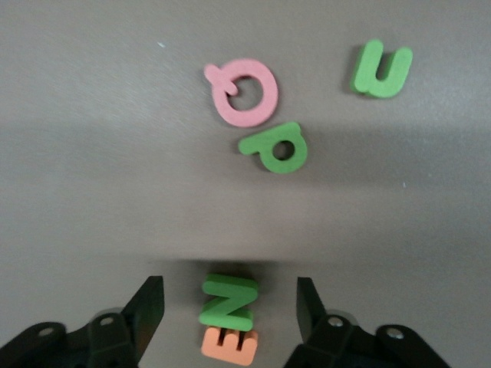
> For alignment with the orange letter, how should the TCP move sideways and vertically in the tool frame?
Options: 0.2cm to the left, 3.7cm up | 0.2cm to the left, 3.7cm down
0.2cm to the left, 3.7cm down
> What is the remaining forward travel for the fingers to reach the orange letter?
1.1cm
